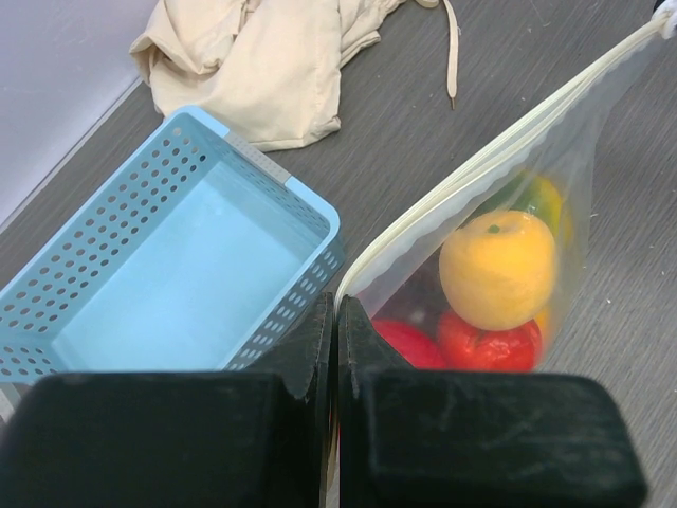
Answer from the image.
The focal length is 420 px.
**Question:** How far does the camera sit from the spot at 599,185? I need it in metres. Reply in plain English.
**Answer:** Somewhere near 0.371 m.

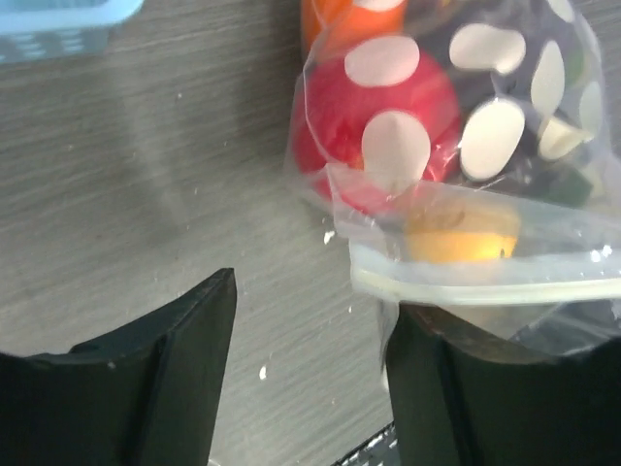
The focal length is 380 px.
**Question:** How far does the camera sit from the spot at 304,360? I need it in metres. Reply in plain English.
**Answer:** Somewhere near 0.283 m.

